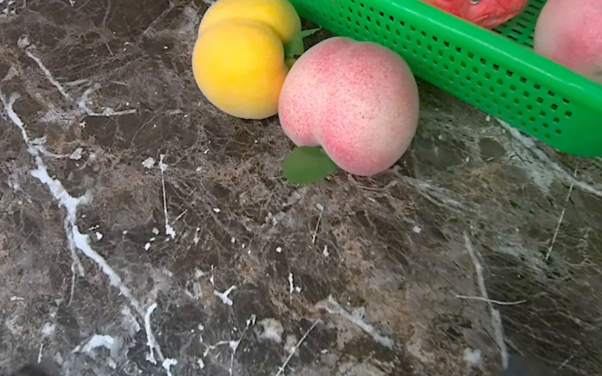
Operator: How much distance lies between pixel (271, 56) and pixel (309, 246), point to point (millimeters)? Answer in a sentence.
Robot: The distance separating pixel (271, 56) and pixel (309, 246) is roughly 114 millimeters.
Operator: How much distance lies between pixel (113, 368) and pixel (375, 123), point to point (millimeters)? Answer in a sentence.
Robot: The distance separating pixel (113, 368) and pixel (375, 123) is roughly 204 millimeters.
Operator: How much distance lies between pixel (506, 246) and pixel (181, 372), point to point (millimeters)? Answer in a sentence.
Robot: The distance separating pixel (506, 246) and pixel (181, 372) is roughly 200 millimeters.
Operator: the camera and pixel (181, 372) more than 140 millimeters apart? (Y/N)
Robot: Y.
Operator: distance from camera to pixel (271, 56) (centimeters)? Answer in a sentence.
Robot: Pixel (271, 56) appears at a camera distance of 28.6 centimeters.
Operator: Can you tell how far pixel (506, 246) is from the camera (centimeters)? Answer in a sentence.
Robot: In camera coordinates, pixel (506, 246) has a depth of 28.3 centimeters.
